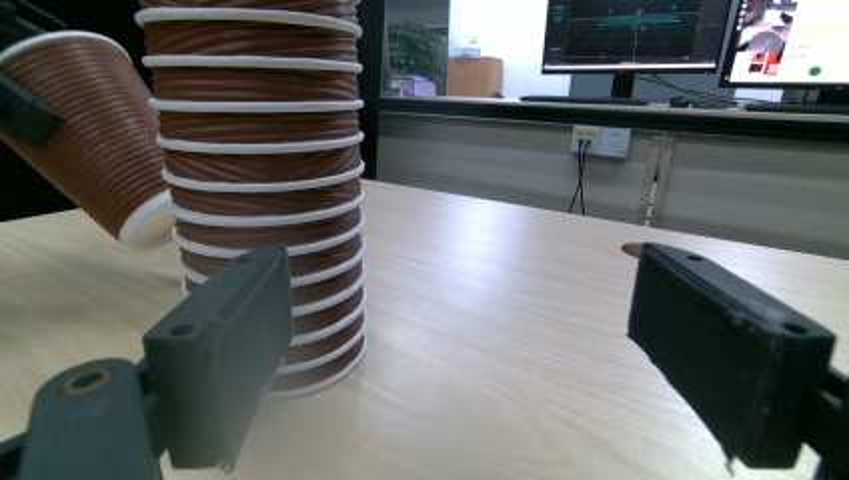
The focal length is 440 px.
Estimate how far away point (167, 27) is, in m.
0.150
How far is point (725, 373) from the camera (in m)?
0.073
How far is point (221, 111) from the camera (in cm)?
15.3
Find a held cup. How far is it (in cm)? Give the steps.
Position in the image: (95, 131)
Opposite edges: (63, 30), (93, 219)
Size in the image = √((93 - 63)² + (219 - 30)²) = 191 px
Real size ≈ 10.6 cm
Depth = focal length × real size / size in the image = 440 × 10.6 / 191 = 24.4 cm
